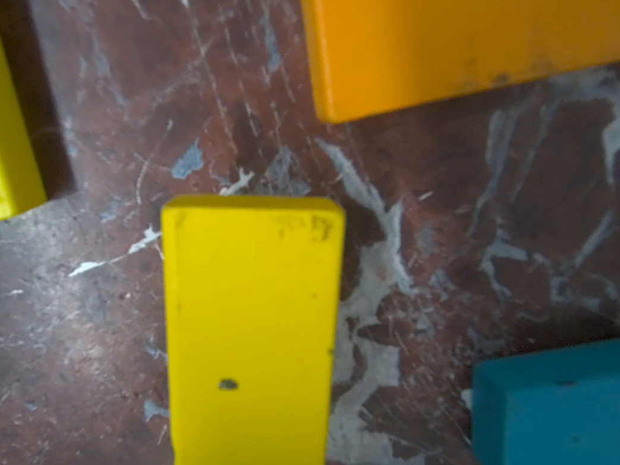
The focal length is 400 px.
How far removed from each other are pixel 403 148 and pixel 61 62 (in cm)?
7.8

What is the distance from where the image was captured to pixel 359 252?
4.08 inches

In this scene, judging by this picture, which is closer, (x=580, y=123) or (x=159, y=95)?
(x=159, y=95)

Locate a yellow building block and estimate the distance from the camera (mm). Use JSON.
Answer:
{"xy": [252, 330], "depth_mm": 68}

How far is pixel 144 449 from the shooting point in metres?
0.11

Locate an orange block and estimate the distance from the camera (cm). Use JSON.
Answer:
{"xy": [551, 3], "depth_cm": 8.5}

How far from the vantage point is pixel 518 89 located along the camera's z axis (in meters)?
0.10

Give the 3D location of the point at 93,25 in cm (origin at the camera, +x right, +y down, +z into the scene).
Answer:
(-4.6, -4.1, 8.1)

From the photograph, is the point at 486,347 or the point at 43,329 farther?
the point at 486,347

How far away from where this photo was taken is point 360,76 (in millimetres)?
81

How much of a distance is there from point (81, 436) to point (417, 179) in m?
0.11

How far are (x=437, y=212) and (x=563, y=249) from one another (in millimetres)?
35

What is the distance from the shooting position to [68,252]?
0.297 ft

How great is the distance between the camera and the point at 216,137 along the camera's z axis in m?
0.09

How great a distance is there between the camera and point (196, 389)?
0.229 ft

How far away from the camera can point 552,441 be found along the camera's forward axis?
0.358ft

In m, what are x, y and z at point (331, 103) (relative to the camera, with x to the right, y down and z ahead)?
(0.003, -0.023, 0.081)

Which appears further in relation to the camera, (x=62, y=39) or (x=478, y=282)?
(x=478, y=282)

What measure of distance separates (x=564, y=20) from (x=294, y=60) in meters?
0.05
